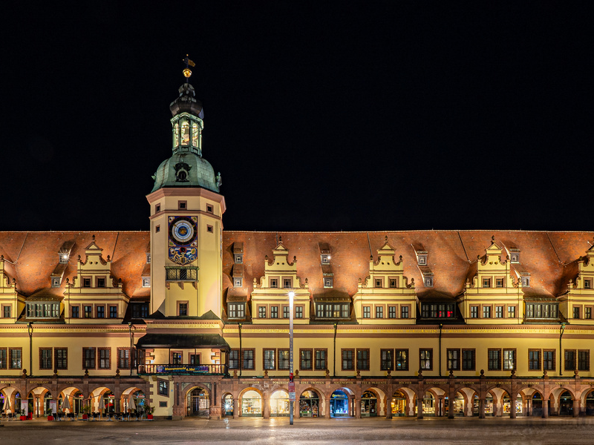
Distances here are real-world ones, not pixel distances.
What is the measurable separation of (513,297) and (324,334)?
1594 cm

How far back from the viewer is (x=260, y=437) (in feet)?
139

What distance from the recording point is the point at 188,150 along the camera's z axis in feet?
218

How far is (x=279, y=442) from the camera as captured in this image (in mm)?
39209

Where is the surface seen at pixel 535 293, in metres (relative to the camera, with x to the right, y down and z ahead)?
(20.21, 6.01, 67.40)

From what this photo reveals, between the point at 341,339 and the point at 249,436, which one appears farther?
the point at 341,339

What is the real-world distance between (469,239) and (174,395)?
1170 inches

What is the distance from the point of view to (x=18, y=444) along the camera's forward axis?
127 ft

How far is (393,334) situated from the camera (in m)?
65.6

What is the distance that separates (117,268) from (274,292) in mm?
14287

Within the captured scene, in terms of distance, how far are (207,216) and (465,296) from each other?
22399 millimetres

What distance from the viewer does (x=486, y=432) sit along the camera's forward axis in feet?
151

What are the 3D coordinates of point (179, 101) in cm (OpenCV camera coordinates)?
(-1001, -1026, 6698)

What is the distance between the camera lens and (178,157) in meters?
65.7

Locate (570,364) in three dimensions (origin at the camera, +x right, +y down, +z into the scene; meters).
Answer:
(22.65, 11.78, 65.95)

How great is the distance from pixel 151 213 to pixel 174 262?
5.12 meters

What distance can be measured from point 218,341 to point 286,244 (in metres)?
12.6

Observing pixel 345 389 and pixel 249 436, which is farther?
pixel 345 389

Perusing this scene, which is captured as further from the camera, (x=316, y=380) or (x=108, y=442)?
(x=316, y=380)

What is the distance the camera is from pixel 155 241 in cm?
6482

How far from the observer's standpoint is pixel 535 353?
6576 centimetres
